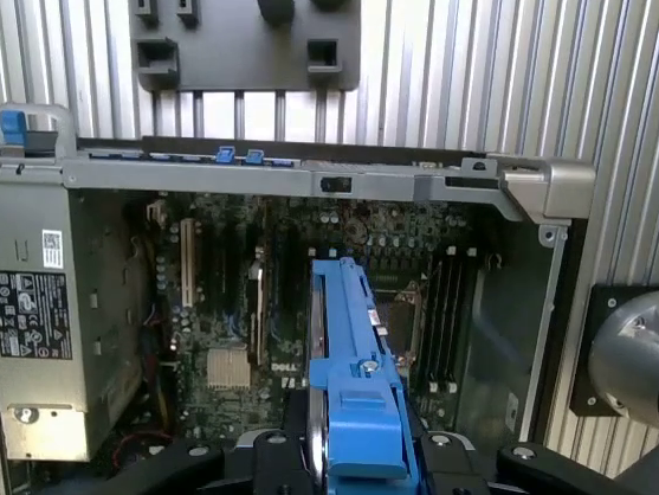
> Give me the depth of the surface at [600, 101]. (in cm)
Approximately 48.2 cm.
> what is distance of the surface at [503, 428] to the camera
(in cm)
Approximately 41.5 cm.
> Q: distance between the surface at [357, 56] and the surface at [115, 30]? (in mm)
Approximately 228 mm.
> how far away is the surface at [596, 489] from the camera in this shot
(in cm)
Approximately 9.8 cm.
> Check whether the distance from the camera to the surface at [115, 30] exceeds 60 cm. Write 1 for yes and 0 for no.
0
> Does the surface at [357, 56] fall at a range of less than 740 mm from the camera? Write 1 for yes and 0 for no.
1
